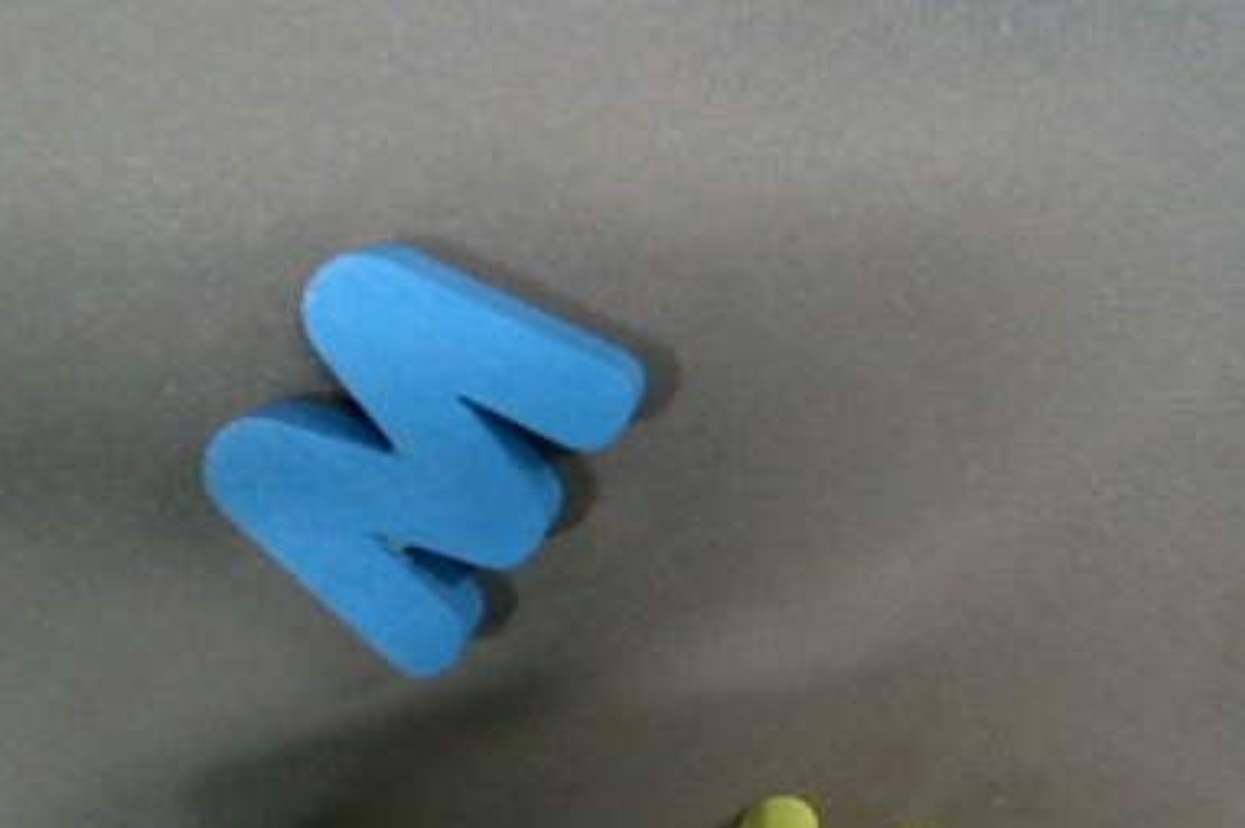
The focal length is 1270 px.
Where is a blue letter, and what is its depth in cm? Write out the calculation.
Location: (415, 451)
Endpoints: (303, 582), (511, 294)
Size in the image = √((511 − 303)² + (582 − 294)²) = 355 px
Real size ≈ 3.6 cm
Distance = focal length × real size ÷ size in the image = 1270 × 3.6 ÷ 355 = 12.9 cm
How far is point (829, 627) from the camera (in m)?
0.132
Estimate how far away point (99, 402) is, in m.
0.127
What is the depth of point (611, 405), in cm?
11.9
